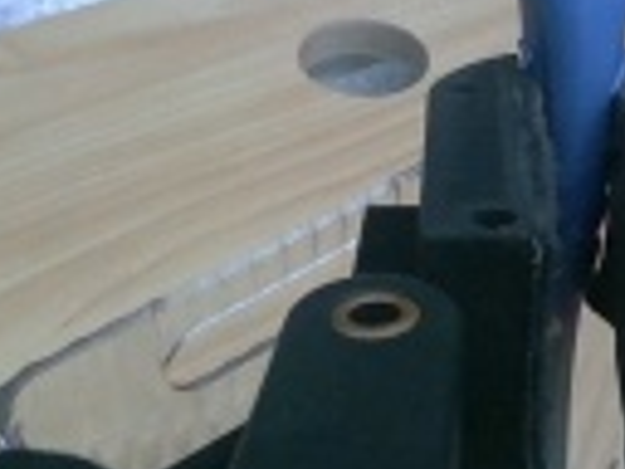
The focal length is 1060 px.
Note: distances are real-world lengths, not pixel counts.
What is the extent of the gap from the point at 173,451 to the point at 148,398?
1.6 centimetres

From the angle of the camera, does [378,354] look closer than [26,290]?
Yes

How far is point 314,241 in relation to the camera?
179mm

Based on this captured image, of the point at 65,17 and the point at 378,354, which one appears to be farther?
the point at 65,17

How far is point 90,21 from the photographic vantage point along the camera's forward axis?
41.9cm

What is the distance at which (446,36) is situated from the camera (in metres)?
0.42

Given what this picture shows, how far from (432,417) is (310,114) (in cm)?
32.3

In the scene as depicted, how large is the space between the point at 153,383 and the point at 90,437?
12 millimetres

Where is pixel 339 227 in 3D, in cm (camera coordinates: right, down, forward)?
(0.5, -0.2, 18.1)

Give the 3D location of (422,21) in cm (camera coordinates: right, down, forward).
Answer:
(4.5, -8.6, 42.4)

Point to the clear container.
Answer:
(168, 354)

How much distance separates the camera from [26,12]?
146.0cm

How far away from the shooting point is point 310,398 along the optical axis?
6.6 centimetres

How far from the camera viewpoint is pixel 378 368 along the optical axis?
0.07 metres

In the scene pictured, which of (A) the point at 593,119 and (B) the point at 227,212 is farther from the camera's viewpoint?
(B) the point at 227,212

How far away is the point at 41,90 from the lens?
1.272ft

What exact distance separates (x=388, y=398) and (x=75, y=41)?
1.198 feet

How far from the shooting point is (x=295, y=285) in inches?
7.19
